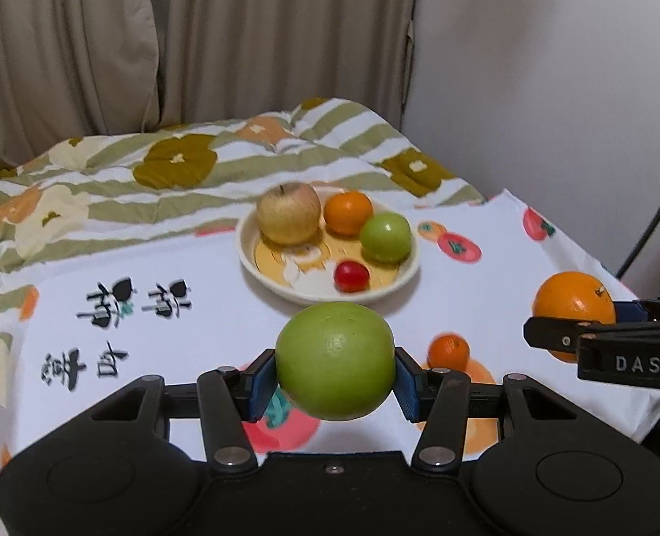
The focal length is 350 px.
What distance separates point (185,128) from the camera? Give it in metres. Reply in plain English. The z-distance from the camera to point (185,128) is 1.130 m.
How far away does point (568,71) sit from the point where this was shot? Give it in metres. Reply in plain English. The camera sees point (568,71) at a depth of 0.661 m.
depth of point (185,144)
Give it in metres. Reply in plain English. Point (185,144) sits 0.922 m from the camera.
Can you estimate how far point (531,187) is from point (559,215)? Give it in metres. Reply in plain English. The segment joining point (559,215) and point (531,187) has a length of 0.127 m.
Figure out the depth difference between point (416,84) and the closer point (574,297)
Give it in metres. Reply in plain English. Seen from the camera, point (416,84) lies further off than point (574,297) by about 1.143 m.
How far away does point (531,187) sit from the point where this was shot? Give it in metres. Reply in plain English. Relative to the camera, point (531,187) sits at a depth of 0.910 m.
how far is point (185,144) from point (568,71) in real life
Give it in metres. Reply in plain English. The estimated distance from point (185,144) to point (568,71) is 1.116 m.
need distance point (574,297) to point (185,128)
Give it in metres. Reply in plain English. Point (185,128) lies at a distance from point (574,297) of about 1.292 m.
